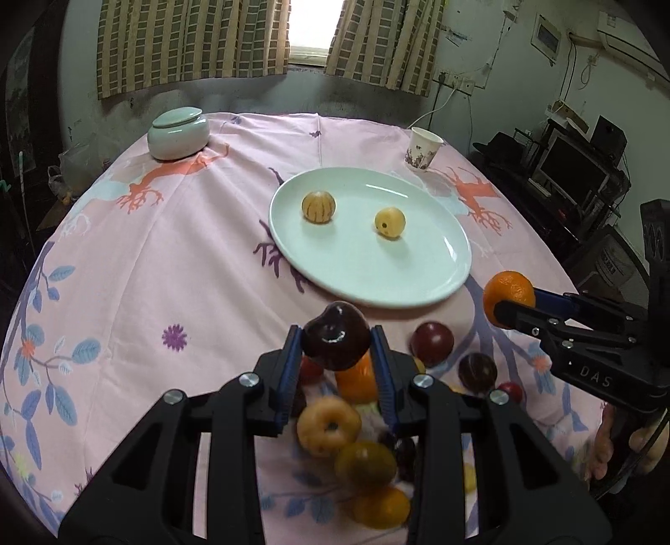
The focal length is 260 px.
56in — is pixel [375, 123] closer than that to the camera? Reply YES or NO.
YES
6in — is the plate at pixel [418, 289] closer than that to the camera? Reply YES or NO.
NO
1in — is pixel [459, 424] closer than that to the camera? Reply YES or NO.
NO
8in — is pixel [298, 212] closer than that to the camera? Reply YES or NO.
NO
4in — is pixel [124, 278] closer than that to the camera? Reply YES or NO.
NO
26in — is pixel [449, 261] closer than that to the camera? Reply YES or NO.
YES
